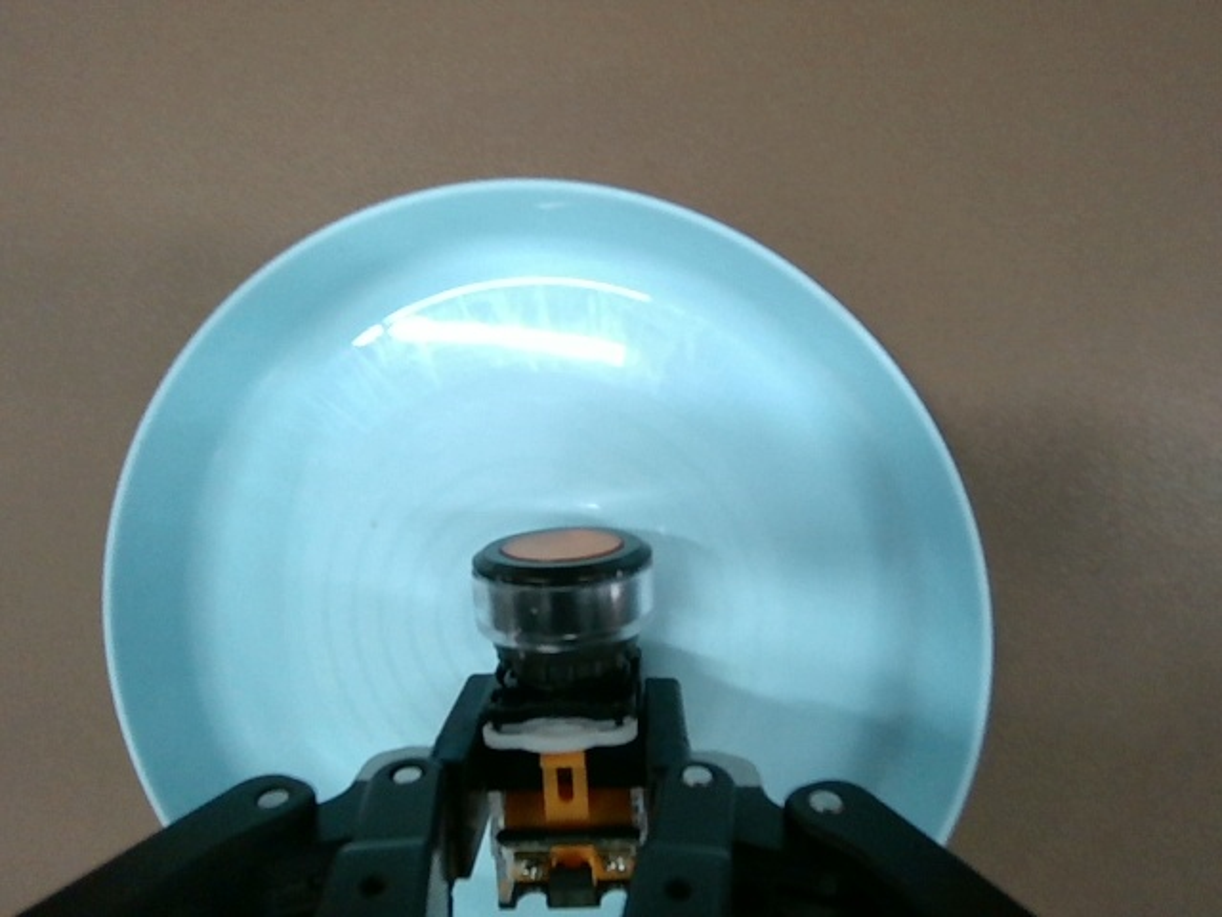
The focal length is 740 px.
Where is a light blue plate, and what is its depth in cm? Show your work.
Position in the image: (482, 362)
Edges: (119, 493), (970, 514)
Apparent size = √((970 − 119)² + (514 − 493)²) = 851 px
Actual size ≈ 17.5 cm
Depth = focal length × actual size / apparent size = 740 × 17.5 / 851 = 15.2 cm
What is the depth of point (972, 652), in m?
0.15
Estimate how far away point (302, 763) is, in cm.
17.3
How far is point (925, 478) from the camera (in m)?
0.14
